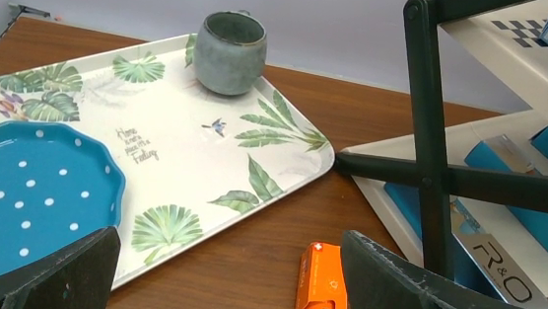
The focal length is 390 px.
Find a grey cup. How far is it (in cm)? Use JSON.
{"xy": [231, 43], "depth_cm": 45.7}
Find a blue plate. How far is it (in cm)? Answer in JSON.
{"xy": [19, 190], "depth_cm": 36.5}
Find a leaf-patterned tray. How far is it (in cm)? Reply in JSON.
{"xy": [205, 159], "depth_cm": 44.9}
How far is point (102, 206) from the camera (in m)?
0.369
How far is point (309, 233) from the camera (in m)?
0.423
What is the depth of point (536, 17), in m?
0.340
